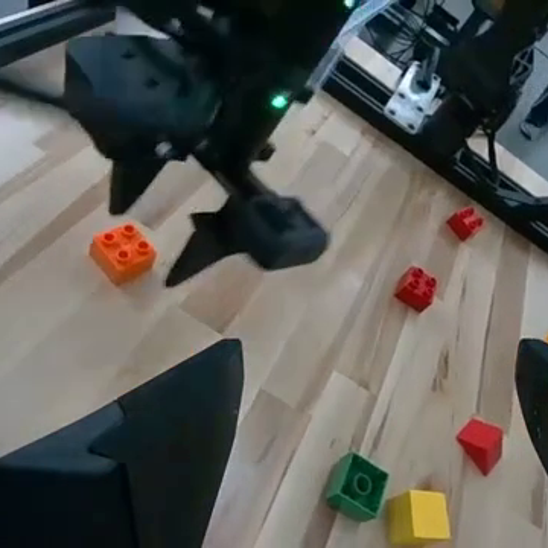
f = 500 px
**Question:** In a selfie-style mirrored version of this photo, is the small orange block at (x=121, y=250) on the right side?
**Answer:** yes

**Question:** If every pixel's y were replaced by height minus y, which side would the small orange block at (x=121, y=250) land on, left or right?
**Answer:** left

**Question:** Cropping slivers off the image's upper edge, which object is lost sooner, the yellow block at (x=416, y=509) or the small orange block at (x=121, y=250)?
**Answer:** the small orange block

